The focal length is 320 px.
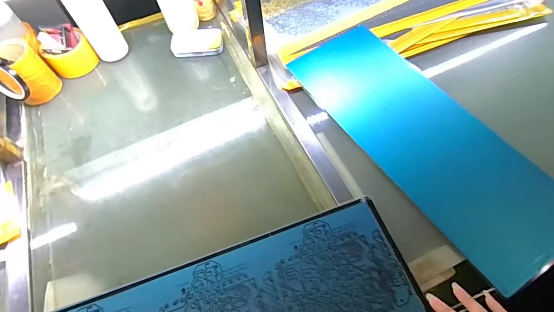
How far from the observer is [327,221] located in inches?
19.77

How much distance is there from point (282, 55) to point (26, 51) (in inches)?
19.58

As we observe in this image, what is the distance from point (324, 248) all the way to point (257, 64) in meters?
0.40

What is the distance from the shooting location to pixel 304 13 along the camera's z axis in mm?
754

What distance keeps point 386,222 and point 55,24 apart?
0.78 m

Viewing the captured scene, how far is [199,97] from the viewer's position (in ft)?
2.16

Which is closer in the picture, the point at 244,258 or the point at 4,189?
the point at 244,258

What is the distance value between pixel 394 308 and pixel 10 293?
0.55 m

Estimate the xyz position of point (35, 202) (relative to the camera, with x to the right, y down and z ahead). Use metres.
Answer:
(-0.413, 0.079, 0.552)

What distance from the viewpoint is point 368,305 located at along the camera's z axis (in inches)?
17.40

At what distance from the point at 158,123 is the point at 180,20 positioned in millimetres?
258

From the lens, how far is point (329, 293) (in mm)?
452

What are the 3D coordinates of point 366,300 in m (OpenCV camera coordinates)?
(0.123, 0.199, 0.445)

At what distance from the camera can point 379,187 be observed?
529mm

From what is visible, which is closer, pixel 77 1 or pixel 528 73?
pixel 77 1

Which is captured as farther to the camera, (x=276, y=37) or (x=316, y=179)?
(x=276, y=37)

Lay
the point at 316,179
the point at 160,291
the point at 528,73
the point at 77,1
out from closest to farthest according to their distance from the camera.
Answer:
the point at 160,291 → the point at 316,179 → the point at 77,1 → the point at 528,73

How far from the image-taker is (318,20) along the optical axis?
0.74 metres

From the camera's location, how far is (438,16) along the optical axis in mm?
711

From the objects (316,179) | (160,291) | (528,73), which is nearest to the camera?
(160,291)

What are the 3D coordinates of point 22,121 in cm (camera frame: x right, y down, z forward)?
(-50.6, -6.8, 64.2)

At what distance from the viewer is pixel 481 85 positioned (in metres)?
1.36

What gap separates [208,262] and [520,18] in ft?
2.62
